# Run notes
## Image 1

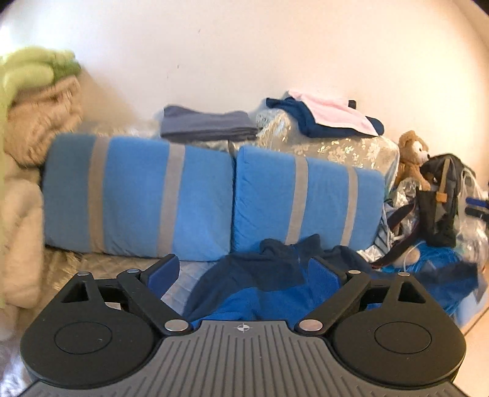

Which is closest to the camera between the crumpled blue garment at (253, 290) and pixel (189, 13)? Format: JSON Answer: {"estimate": "crumpled blue garment at (253, 290)"}
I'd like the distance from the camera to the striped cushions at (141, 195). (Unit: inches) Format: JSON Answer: {"estimate_in": 20.9}
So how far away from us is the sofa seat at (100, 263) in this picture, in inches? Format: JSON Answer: {"estimate_in": 20.9}
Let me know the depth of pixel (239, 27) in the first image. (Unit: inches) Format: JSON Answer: {"estimate_in": 26.5}
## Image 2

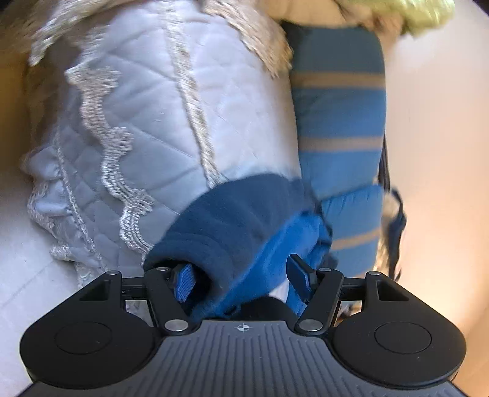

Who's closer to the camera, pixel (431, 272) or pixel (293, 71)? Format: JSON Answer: {"estimate": "pixel (293, 71)"}
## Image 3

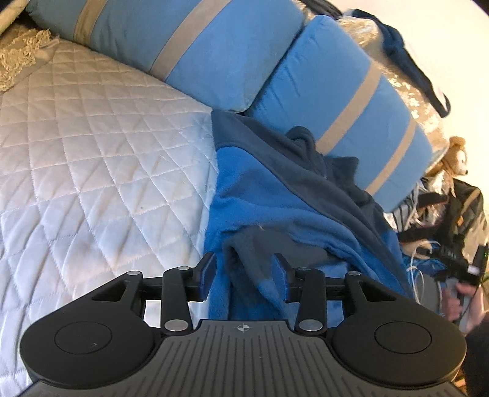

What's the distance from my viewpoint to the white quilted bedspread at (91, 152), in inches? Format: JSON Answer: {"estimate_in": 8.3}
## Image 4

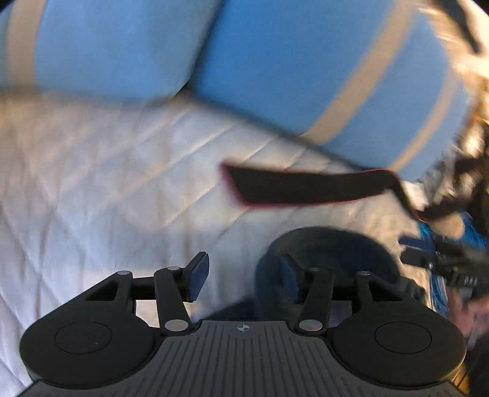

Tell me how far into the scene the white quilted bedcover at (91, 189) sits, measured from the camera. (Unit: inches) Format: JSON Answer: {"estimate_in": 6.2}
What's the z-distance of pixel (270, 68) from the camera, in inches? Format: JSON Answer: {"estimate_in": 9.3}
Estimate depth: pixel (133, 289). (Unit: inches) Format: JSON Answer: {"estimate_in": 3.3}
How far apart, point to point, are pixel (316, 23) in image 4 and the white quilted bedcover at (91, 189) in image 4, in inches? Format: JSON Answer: {"estimate_in": 11.2}
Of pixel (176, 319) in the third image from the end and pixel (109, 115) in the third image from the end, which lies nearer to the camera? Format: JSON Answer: {"estimate": "pixel (176, 319) in the third image from the end"}
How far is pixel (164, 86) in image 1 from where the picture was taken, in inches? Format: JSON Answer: {"estimate_in": 29.2}
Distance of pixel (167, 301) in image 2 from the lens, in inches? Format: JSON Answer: {"estimate_in": 2.8}
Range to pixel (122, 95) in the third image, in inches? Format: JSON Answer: {"estimate_in": 11.5}
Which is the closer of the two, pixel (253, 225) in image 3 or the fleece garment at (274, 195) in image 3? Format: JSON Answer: {"estimate": "pixel (253, 225) in image 3"}
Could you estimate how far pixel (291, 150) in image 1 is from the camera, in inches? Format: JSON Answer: {"estimate_in": 28.9}
